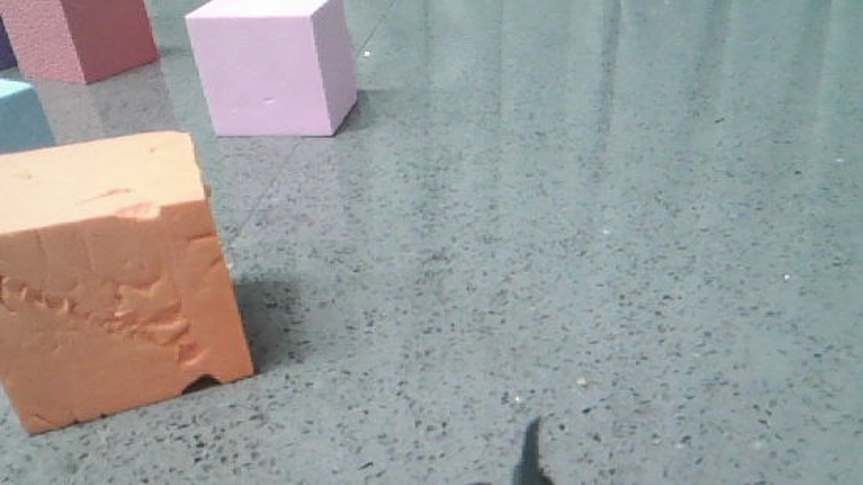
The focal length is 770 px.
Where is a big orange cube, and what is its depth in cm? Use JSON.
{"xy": [119, 315], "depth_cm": 20.7}
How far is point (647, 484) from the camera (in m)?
0.193
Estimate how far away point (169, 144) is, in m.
0.234
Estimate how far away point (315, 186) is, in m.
0.350
